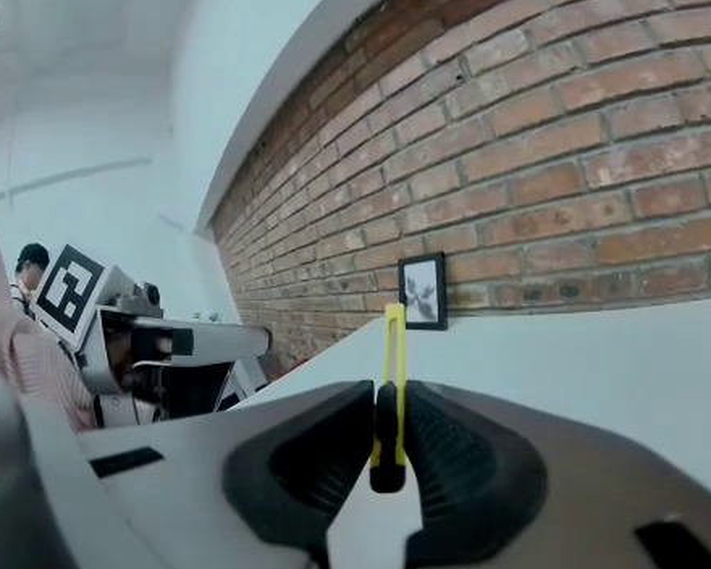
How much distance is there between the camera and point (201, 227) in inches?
64.84

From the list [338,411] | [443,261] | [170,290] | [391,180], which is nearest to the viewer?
[338,411]

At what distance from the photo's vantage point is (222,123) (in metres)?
0.74

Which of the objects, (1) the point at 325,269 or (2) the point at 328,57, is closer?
(2) the point at 328,57

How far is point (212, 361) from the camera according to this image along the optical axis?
0.569ft

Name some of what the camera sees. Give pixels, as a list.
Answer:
- yellow utility knife [393, 358]

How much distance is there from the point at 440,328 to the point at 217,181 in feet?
3.77

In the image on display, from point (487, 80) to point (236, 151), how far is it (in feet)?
2.89

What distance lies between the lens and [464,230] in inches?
15.86

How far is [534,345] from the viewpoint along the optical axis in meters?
0.28

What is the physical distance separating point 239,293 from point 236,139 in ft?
3.68

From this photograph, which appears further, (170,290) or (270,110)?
(170,290)

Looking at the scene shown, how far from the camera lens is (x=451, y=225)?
1.388 ft

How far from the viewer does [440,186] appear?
410 millimetres

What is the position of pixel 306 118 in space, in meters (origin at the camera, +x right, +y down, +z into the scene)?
(-0.159, -0.478, 0.623)

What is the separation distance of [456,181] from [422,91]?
191 millimetres

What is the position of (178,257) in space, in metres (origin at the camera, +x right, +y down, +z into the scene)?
(-1.361, -0.181, 1.694)

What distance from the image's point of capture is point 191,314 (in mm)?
1722
